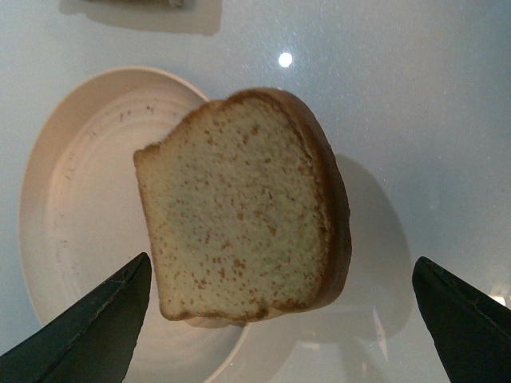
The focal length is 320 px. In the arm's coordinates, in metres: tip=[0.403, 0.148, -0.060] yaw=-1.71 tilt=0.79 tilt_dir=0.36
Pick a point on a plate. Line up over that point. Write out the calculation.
Plate: at (82, 223)
Spot straight below the gripper: (303, 262)
Offset right in the picture ≈ -0.204 m
Offset up in the picture ≈ 0.022 m
Picture right, in the arm's axes = (cos(yaw), sin(yaw)) = (cos(-1.71), sin(-1.71)) = (-0.139, -0.990)
Picture up, in the arm's axes = (-sin(yaw), cos(yaw)) = (0.990, -0.139)
Move = offset right × picture right + offset up × picture up = -0.204 × (-0.139, -0.990) + 0.022 × (0.990, -0.139) = (0.050, 0.199) m
Goal = tip + move = (0.403, 0.148) + (0.050, 0.199) = (0.453, 0.347) m
Distance to move = √(0.050² + 0.199²) = 0.205 m
Lined up already (within 0.02 m)? 0.205 ≥ 0.02, so no
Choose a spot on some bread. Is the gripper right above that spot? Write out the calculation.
Bread: at (242, 191)
Spot straight below the gripper: (303, 262)
Offset right in the picture ≈ -0.029 m
Offset up in the picture ≈ 0.030 m
Picture right, in the arm's axes = (cos(yaw), sin(yaw)) = (cos(-1.71), sin(-1.71)) = (-0.139, -0.990)
Picture up, in the arm's axes = (-sin(yaw), cos(yaw)) = (0.990, -0.139)
Move = offset right × picture right + offset up × picture up = -0.029 × (-0.139, -0.990) + 0.030 × (0.990, -0.139) = (0.034, 0.025) m
Goal = tip + move = (0.403, 0.148) + (0.034, 0.025) = (0.437, 0.173) m
Distance to move = √(0.034² + 0.025²) = 0.042 m
Lined up (within 0.02 m)? 0.042 ≥ 0.02, so no
